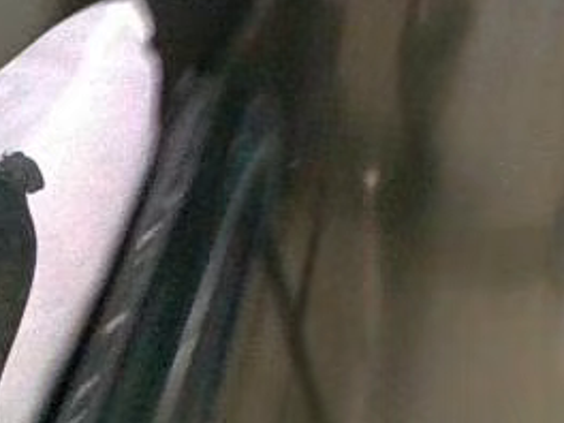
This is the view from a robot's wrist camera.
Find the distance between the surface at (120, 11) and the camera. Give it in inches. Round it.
9 in.
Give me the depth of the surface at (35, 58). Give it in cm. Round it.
22 cm.
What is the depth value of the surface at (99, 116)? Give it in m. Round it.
0.20 m.
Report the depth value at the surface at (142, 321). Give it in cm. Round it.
17 cm.
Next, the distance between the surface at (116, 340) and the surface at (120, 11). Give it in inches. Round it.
4 in.
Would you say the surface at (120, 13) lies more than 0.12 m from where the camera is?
Yes.
